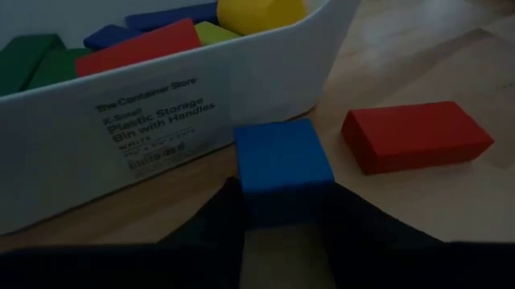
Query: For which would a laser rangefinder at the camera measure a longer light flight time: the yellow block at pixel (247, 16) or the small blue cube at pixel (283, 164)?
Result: the yellow block
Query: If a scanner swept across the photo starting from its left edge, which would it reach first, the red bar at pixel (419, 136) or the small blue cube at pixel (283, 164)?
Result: the small blue cube
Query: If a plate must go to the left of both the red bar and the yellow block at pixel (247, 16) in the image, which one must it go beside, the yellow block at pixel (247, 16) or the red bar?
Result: the yellow block
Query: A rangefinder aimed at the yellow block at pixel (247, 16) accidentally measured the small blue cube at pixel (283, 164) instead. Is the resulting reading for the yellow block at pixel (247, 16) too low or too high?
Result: too low
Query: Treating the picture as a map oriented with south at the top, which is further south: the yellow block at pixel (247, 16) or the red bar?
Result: the yellow block
